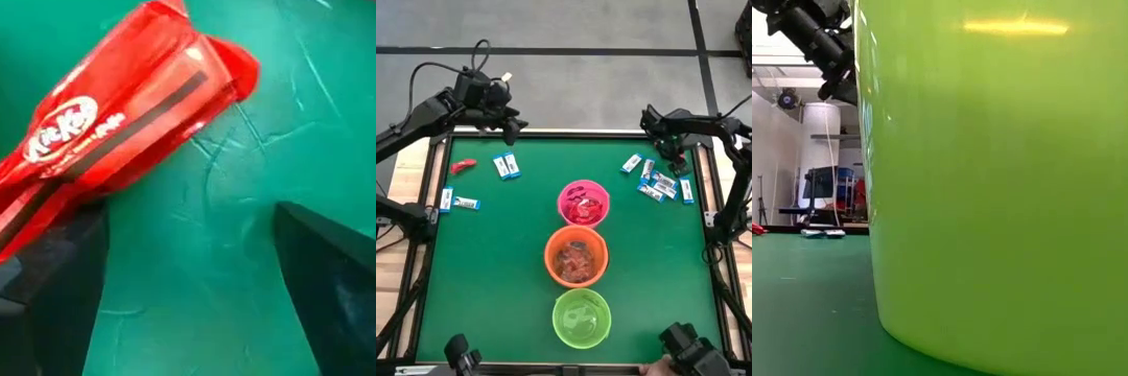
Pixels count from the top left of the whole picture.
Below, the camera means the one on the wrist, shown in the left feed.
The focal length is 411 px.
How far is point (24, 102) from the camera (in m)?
0.10
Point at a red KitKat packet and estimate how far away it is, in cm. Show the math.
Position in the image: (94, 128)
Opposite edges: (51, 92), (122, 187)
Size in the image = sqrt((122 - 51)**2 + (187 - 92)**2) = 119 px
Physical size ~ 2.6 cm
Distance = focal length * physical size / size in the image = 411 * 2.6 / 119 = 9.0 cm
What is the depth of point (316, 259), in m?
0.08
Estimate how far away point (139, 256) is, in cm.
10.7
